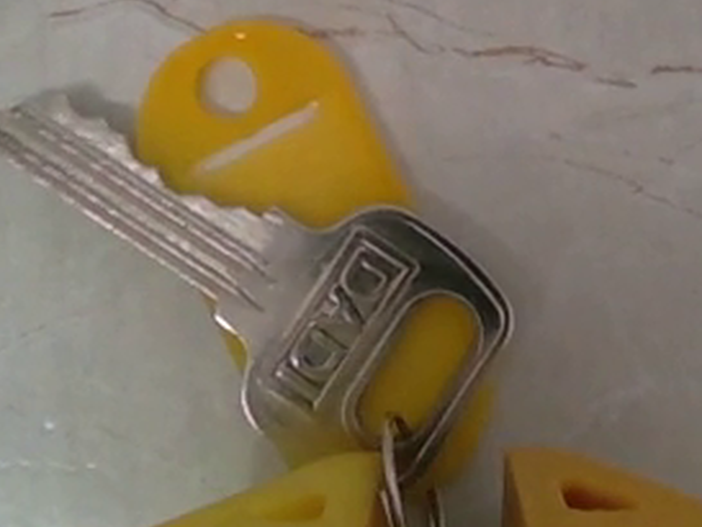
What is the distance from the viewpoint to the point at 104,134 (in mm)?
102

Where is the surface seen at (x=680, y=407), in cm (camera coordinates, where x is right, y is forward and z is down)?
(3.2, 9.7, 1.4)

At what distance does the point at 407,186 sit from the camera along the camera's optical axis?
3.90 inches

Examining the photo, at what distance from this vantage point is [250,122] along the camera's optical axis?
99mm

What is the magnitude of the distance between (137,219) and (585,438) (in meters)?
0.048

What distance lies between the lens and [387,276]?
3.81 inches

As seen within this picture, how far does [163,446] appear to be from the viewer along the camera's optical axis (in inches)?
4.03

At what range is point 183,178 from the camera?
0.100m

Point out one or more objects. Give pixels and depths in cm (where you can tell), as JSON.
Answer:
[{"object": "small split ring", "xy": [423, 523]}, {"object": "key", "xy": [230, 214], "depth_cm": 10.0}]

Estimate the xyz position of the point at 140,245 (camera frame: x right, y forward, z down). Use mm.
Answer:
(-21, 102, -2)

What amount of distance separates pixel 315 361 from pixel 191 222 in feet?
0.059

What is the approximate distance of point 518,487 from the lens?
0.083 m

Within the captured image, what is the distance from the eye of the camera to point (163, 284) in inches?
4.01

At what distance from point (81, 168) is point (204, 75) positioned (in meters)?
0.015
